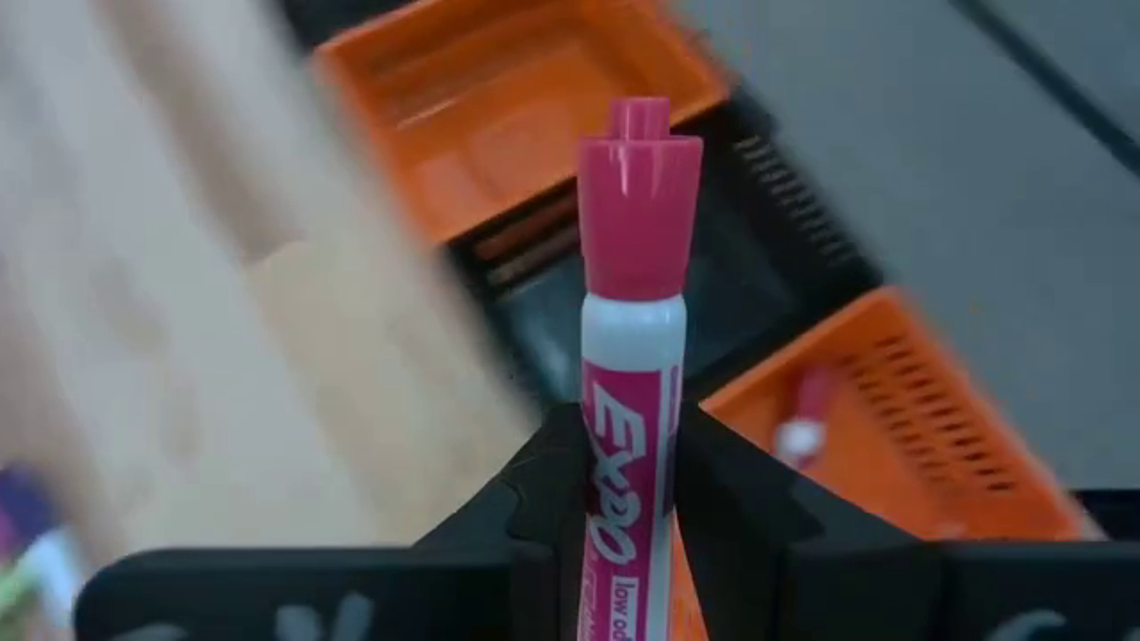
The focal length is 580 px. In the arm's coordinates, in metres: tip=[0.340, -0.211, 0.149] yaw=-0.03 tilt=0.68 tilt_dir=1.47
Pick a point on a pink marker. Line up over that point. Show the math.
Pink marker: pixel (633, 357)
Going straight down, the gripper lands at: (628, 421)
Error right in the picture: about -0.003 m
Error up in the picture: about 0.006 m
Picture right, in the arm's axes = (cos(yaw), sin(yaw)) = (cos(-0.03), sin(-0.03)) = (1.000, -0.030)
Picture up, in the arm's axes = (-sin(yaw), cos(yaw)) = (0.030, 1.000)
Move = error right * picture right + error up * picture up = -0.003 * (1.000, -0.030) + 0.006 * (0.030, 1.000) = (-0.003, 0.006) m
Goal = tip + move = (0.340, -0.211) + (-0.003, 0.006) = (0.337, -0.205) m
Distance to move = sqrt((-0.003)^2 + 0.006^2) = 0.007 m
Lined up before the move (within 0.02 m)? 0.007 < 0.02, so yes
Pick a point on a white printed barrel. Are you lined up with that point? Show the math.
White printed barrel: pixel (633, 517)
Going straight down, the gripper lands at: (628, 421)
Error right in the picture: about 0.000 m
Error up in the picture: about -0.017 m
Picture right, in the arm's axes = (cos(yaw), sin(yaw)) = (cos(-0.03), sin(-0.03)) = (1.000, -0.030)
Picture up, in the arm's axes = (-sin(yaw), cos(yaw)) = (0.030, 1.000)
Move = error right * picture right + error up * picture up = 0.000 * (1.000, -0.030) + (-0.017) * (0.030, 1.000) = (-0.001, -0.017) m
Goal = tip + move = (0.340, -0.211) + (-0.001, -0.017) = (0.339, -0.228) m
Distance to move = sqrt((-0.001)^2 + (-0.017)^2) = 0.017 m
Lined up (within 0.02 m)? 0.017 < 0.02, so yes
